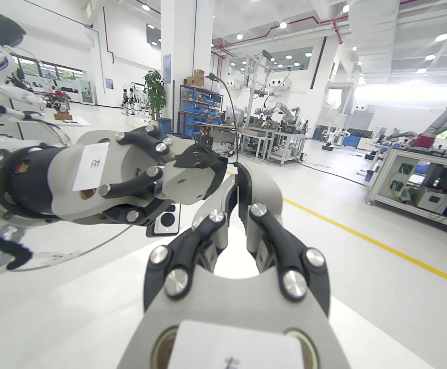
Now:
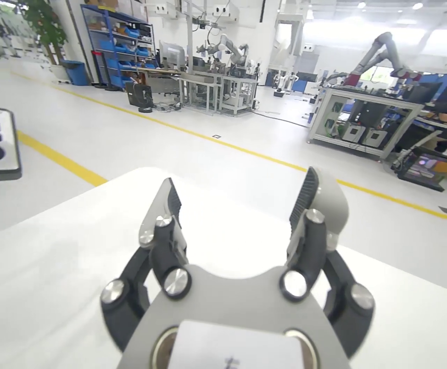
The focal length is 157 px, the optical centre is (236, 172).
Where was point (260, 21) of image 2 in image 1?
[311, 88]
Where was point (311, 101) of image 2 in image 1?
[367, 157]
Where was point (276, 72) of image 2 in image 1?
[325, 127]
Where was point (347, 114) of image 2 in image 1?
[421, 177]
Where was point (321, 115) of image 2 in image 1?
[384, 175]
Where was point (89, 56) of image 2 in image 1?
[176, 115]
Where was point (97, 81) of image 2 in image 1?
[176, 131]
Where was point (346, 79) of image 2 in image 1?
[414, 140]
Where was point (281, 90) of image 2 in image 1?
[331, 144]
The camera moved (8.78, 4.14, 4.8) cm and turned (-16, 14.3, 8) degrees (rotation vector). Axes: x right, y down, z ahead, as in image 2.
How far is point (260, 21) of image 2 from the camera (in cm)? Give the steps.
Same point in image 1: (311, 88)
Lens distortion: small
Without the rotation = (311, 88) rotated by (16, -14.3, -8) degrees = (261, 22)
Shift in x = 261 - 260 = 1 px, too small to triangulate
Depth by eye ≈ 523.9 cm
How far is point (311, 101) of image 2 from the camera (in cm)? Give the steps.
Same point in image 1: (367, 157)
Lens distortion: small
Without the rotation = (367, 157) rotated by (16, -14.3, -8) degrees = (312, 102)
Shift in x = 312 - 311 = 1 px, too small to triangulate
Depth by eye ≈ 580.6 cm
